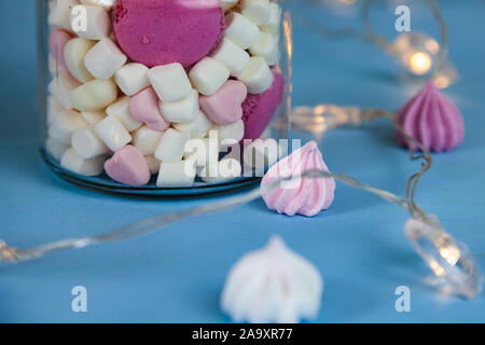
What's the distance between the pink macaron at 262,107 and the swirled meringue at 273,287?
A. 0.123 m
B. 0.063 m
A
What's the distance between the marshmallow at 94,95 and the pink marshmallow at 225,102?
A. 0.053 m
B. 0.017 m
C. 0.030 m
A
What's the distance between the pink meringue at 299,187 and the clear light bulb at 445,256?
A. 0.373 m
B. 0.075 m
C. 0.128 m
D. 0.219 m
B
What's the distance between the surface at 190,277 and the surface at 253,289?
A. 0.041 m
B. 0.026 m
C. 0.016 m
A
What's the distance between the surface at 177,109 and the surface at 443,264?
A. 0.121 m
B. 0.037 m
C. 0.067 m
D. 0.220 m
A
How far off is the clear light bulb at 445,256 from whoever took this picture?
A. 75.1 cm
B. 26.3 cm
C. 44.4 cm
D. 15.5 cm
C
